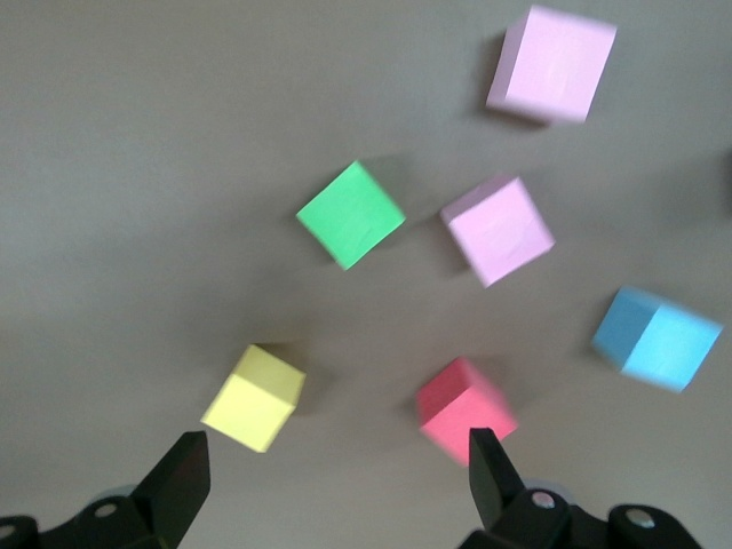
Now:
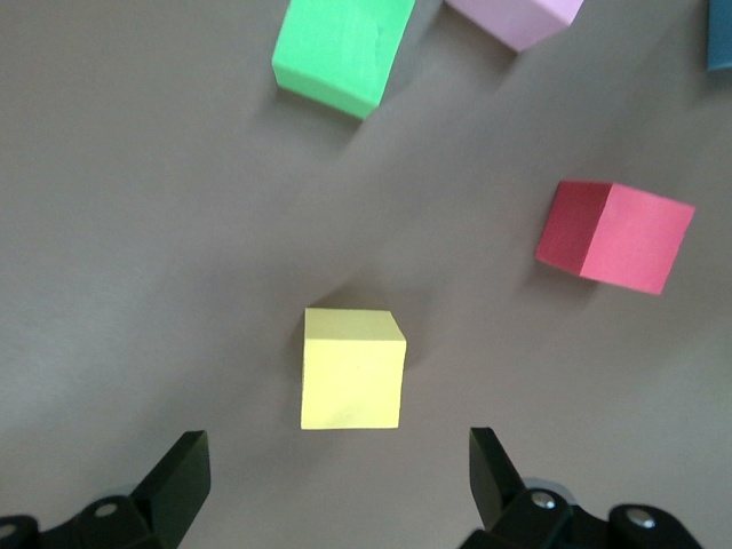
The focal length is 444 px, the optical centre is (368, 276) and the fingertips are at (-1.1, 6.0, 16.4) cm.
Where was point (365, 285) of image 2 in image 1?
[297, 350]
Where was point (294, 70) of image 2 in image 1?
[307, 224]
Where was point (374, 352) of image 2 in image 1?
[270, 403]
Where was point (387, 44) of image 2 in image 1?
[370, 239]
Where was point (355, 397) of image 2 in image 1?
[244, 421]
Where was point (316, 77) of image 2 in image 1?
[318, 235]
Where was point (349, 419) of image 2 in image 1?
[235, 432]
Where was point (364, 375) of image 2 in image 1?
[257, 412]
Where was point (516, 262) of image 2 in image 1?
[402, 392]
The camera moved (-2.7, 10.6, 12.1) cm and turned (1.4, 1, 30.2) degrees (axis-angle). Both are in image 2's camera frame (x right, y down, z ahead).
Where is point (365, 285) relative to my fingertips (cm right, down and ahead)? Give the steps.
In image 1: (297, 350)
Lens distortion: small
With the camera's turn undone = (297, 350) rotated by (-1.4, -1, -30.2) degrees = (339, 389)
Parallax in y = 389 − 285 = 104 px
Pixels from centre = 389 − 276 = 113 px
Depth = (focal length × move down − pixels from centre × move ahead) ÷ parallax = (444 × 10.6 − 113 × 12.1) ÷ 104 = (4706.4 − 1367.3) ÷ 104 = 3339.1 ÷ 104 = 32.1 cm
Right of the camera = (x − centre x) × depth ÷ focal length = (365 − 368) × 32.1 ÷ 444 = -0.2 cm
Down from the camera = (y − centre y) × depth ÷ focal length = (285 − 276) × 32.1 ÷ 444 = 0.7 cm
Offset = (right, down, depth) − fingertips = (-0.2, 0.7, 32.1) − (-1.1, 6.0, 16.4) = (0.9, -5.3, 15.7) cm
Would the fingertips close on that exact spot? no
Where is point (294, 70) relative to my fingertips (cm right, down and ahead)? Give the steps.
In image 1: (307, 224)
Lens distortion: small
With the camera's turn undone = (307, 224) rotated by (-1.4, -1, -30.2) degrees = (284, 274)
Parallax in y = 274 − 70 = 204 px
Pixels from centre = 274 − 276 = -2 px
Depth = (focal length × move down − pixels from centre × move ahead) ÷ parallax = (444 × 10.6 − (-2) × 12.1) ÷ 204 = (4706.4 − (-24.2)) ÷ 204 = 4730.6 ÷ 204 = 23.2 cm
Right of the camera = (x − centre x) × depth ÷ focal length = (294 − 368) × 23.2 ÷ 444 = -3.9 cm
Down from the camera = (y − centre y) × depth ÷ focal length = (70 − 276) × 23.2 ÷ 444 = -10.8 cm
Offset = (right, down, depth) − fingertips = (-3.9, -10.8, 23.2) − (-1.1, 6.0, 16.4) = (-2.8, -16.8, 6.8) cm
Would the fingertips close on that exact spot? no
